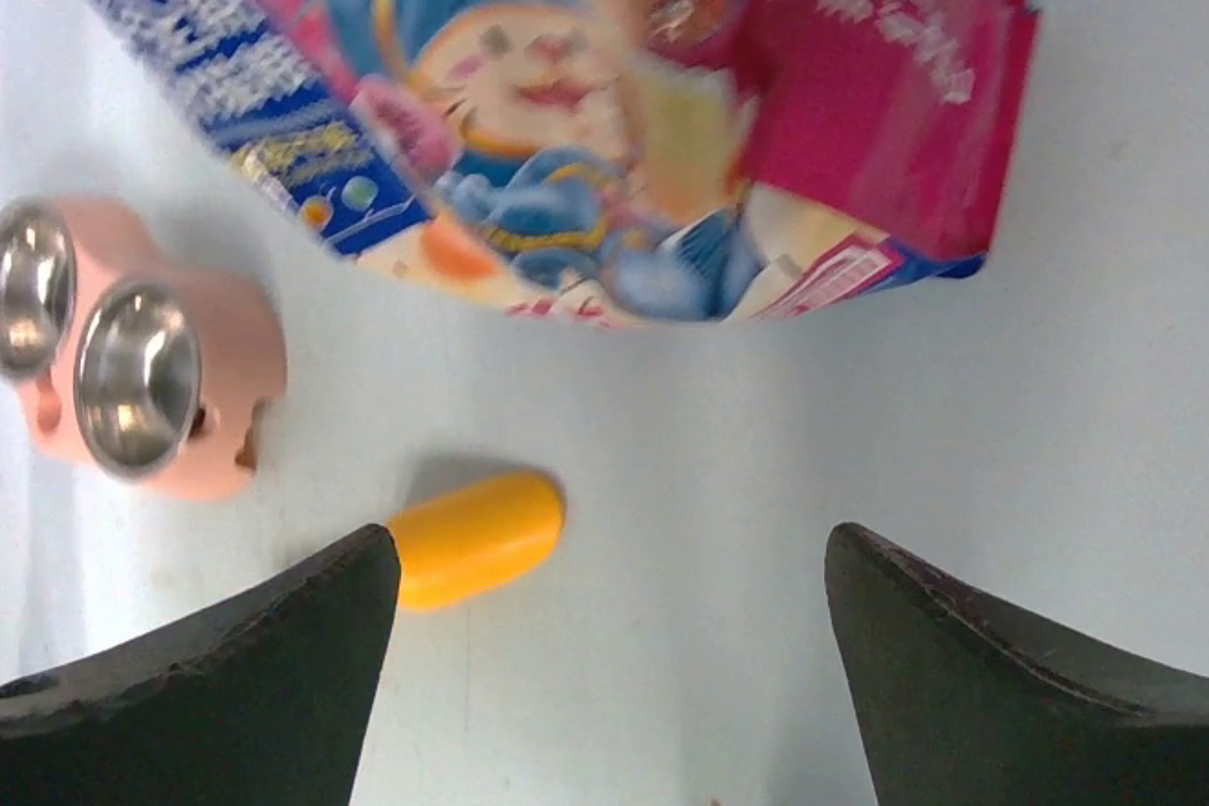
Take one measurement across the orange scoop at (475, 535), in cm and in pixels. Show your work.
Real size ≈ 5.8 cm
Edges: (458, 489), (496, 588)
Size in the image = √((496 - 458)² + (588 - 489)²) = 106 px
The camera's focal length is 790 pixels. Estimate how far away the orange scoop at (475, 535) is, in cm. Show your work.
Depth = focal length · real size / size in the image = 790 · 5.8 / 106 = 43.2 cm
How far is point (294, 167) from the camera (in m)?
0.298
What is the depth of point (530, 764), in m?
0.435
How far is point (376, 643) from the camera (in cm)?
13.5
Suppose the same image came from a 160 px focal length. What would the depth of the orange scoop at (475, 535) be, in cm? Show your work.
Depth = focal length · real size / size in the image = 160 · 5.8 / 106 = 8.8 cm
